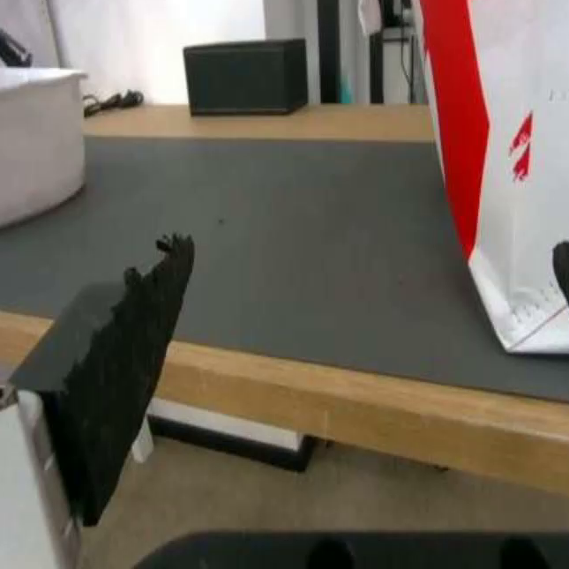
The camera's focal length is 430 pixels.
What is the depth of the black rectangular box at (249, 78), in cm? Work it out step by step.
True span ≈ 22.6 cm
Opposite edges: (187, 82), (306, 75)
Apparent span = √((306 − 187)² + (82 − 75)²) = 119 px
Distance = focal length × true span ÷ apparent span = 430 × 22.6 ÷ 119 = 81.7 cm
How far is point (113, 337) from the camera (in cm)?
8.6
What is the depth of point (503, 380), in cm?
23.1
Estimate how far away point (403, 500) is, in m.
1.158
